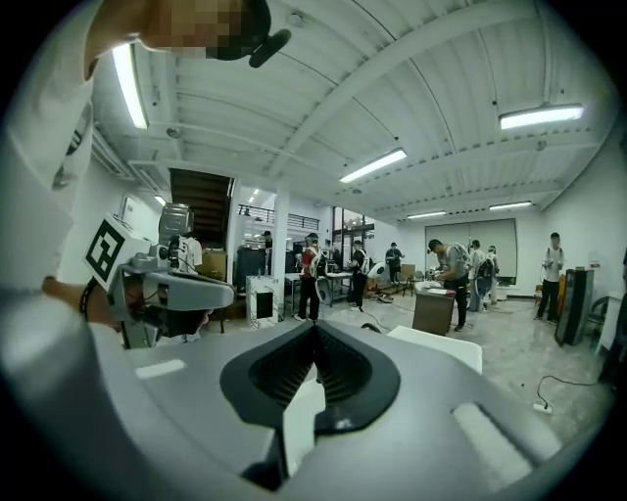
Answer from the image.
d(pixel [265, 299], pixel [419, 129]) (centimetres) ... 326
camera-to-pixel [322, 175] distance (centimetres) ... 287
dist pixel [322, 175] to pixel [392, 120] (centimetres) ... 172
pixel [265, 299] depth from viewpoint (centimetres) ... 217
pixel [376, 149] depth value (centimetres) ... 192
camera depth of pixel [419, 129] (centimetres) ... 136
pixel [368, 320] or pixel [314, 123] farther away ... pixel [368, 320]
